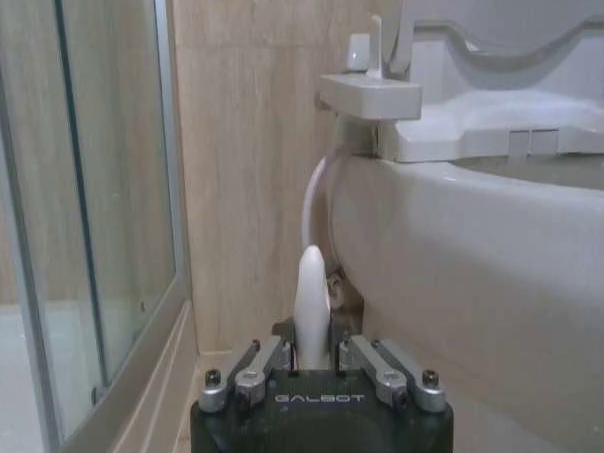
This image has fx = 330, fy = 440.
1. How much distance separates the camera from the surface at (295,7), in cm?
~72.9 cm
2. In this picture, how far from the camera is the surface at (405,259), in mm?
~440 mm
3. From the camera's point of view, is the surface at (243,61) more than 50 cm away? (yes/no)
yes
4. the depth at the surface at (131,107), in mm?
~638 mm
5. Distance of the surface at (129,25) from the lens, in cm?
~62.5 cm
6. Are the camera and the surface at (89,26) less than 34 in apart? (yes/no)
yes
